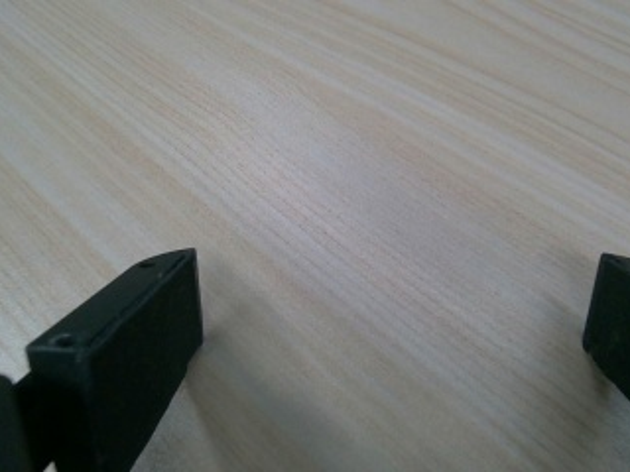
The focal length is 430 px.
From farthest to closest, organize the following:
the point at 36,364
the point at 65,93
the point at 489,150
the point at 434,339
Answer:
1. the point at 65,93
2. the point at 489,150
3. the point at 434,339
4. the point at 36,364

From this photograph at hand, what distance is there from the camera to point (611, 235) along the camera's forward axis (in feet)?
0.355

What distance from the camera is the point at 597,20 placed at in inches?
5.69

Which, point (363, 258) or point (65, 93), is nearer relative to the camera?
point (363, 258)

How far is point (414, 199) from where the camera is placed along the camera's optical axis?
117mm

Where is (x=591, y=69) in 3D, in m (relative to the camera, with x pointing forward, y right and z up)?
(0.134, 0.092, 0.055)

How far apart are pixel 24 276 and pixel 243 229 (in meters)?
0.057

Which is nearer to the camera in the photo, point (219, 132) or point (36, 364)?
point (36, 364)

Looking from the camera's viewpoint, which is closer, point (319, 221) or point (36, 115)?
point (319, 221)

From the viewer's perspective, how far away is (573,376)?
94 millimetres

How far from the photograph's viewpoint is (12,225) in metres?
0.124

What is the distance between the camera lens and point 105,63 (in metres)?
0.150

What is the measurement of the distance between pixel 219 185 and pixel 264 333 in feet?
0.149

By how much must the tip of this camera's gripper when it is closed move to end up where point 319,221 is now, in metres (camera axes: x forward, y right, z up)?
(0.005, -0.017, 0.010)

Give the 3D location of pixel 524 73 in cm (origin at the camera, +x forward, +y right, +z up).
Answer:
(13.6, 6.9, 5.4)

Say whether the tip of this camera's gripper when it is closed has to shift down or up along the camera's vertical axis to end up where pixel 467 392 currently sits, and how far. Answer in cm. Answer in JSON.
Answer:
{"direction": "down", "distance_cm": 2.9}

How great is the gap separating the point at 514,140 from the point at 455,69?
0.033m

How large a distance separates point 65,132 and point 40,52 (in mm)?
40

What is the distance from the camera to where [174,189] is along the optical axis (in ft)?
0.410

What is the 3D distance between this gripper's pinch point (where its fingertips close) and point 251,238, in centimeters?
3.6

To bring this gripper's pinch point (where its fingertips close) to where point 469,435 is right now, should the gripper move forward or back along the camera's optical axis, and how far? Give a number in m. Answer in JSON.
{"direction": "back", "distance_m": 0.021}

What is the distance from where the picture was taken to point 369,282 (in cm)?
10.8

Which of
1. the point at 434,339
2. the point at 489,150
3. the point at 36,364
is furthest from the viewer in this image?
the point at 489,150

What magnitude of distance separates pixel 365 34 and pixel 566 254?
3.88 inches

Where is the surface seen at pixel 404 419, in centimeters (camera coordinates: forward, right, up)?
(9.3, 2.0, -4.1)

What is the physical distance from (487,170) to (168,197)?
0.091 m

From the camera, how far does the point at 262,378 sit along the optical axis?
100mm
